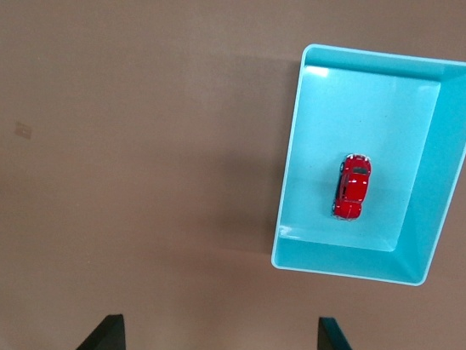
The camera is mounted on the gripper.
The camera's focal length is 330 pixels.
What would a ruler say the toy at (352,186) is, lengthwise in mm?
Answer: 110 millimeters
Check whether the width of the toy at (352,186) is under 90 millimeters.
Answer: Yes
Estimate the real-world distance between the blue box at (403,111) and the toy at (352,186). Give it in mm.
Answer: 149 millimeters
